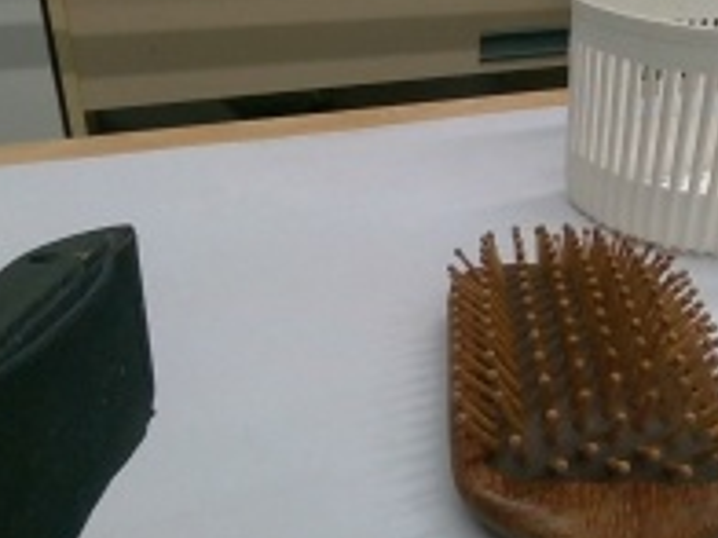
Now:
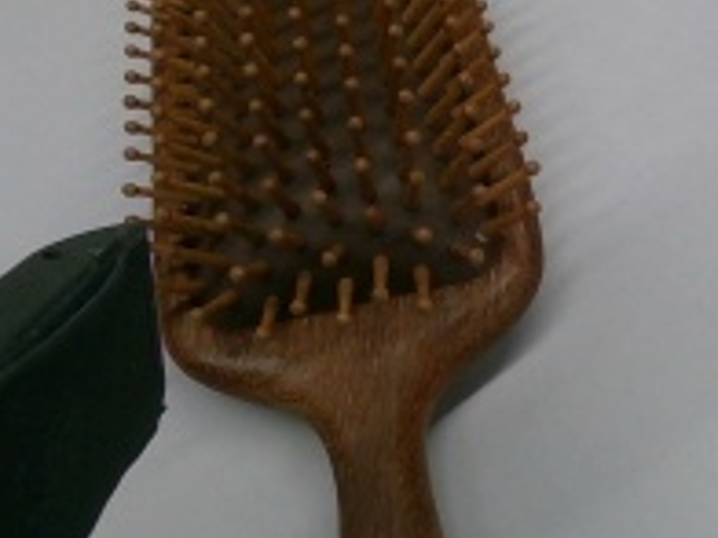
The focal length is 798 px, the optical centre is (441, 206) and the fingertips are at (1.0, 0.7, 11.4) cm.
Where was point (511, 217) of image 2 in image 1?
out of view
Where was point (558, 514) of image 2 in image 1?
out of view
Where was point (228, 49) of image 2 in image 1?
[519, 316]
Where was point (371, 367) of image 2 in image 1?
[631, 522]
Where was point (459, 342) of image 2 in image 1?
[701, 523]
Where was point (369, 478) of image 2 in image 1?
out of view
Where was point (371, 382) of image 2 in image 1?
[632, 532]
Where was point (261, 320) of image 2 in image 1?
[540, 475]
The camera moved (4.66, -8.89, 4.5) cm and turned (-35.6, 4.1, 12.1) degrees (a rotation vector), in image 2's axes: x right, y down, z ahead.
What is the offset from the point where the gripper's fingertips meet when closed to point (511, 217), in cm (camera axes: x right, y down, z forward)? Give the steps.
Same point in image 1: out of view, so can't triangulate
Depth by eye: about 16.2 cm
Right of the camera = (x - centre x) * depth / focal length = (511 - 441) * 16.2 / 798 = 1.4 cm
Down from the camera = (y - centre y) * depth / focal length = (217 - 206) * 16.2 / 798 = 0.2 cm
Offset = (right, down, depth) - fingertips = (1.4, 0.2, 16.2) - (1.0, 0.7, 11.4) = (0.4, -0.5, 4.8) cm
Would closing now pinch that exact spot? no
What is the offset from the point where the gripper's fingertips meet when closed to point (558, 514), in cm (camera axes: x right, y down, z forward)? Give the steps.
Same point in image 1: out of view, so can't triangulate
Depth by eye: about 15.3 cm
Right of the camera = (x - centre x) * depth / focal length = (558 - 441) * 15.3 / 798 = 2.2 cm
Down from the camera = (y - centre y) * depth / focal length = (514 - 206) * 15.3 / 798 = 5.9 cm
Offset = (right, down, depth) - fingertips = (2.2, 5.9, 15.3) - (1.0, 0.7, 11.4) = (1.2, 5.2, 3.9) cm
Would closing now pinch that exact spot? no
